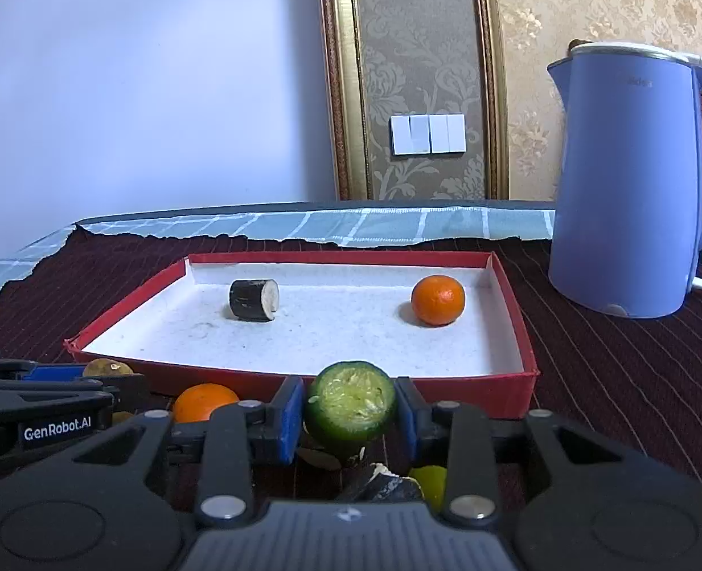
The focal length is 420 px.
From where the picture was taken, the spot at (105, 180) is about 1002 mm away.
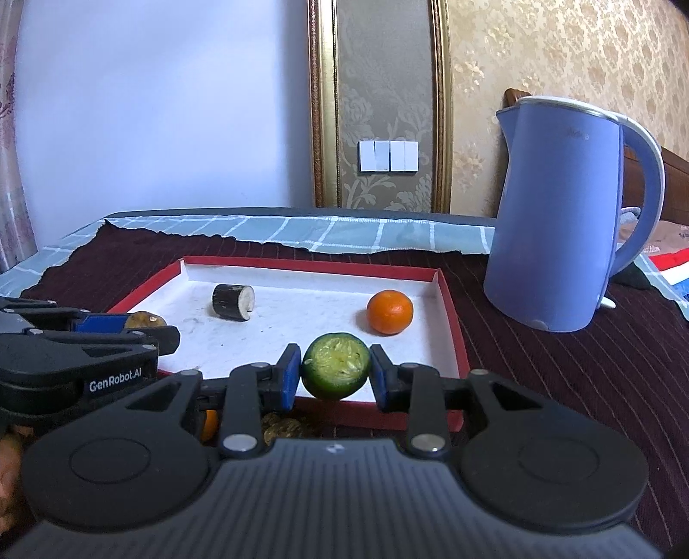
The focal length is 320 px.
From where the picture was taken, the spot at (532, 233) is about 267 mm away.
